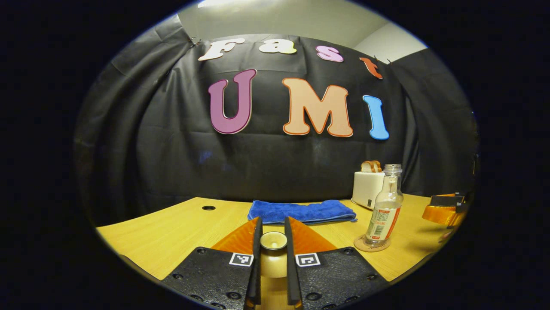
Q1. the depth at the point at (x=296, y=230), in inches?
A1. Approximately 4.6 inches

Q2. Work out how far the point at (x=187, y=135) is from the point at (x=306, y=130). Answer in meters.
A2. Approximately 0.559 meters

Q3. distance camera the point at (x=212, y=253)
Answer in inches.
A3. Approximately 2.5 inches

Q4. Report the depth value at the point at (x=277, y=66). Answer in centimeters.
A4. Approximately 58.1 centimeters

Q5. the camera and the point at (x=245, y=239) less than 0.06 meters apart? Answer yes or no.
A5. No

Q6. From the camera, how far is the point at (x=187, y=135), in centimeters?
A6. Approximately 56.7 centimeters

